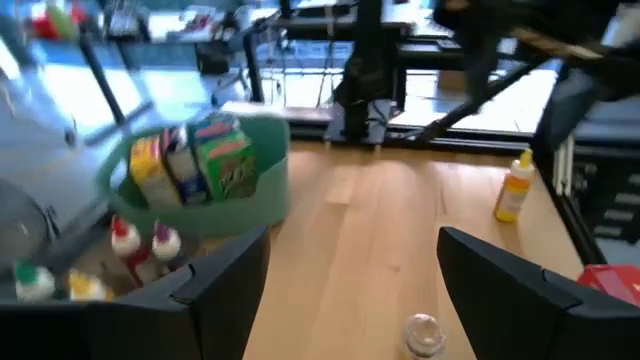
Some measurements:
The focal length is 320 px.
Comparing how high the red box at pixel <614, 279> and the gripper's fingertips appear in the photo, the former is lower.
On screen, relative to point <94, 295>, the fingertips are higher.
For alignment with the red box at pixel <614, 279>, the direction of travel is right.
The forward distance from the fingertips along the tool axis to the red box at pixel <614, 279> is 5.1 in.
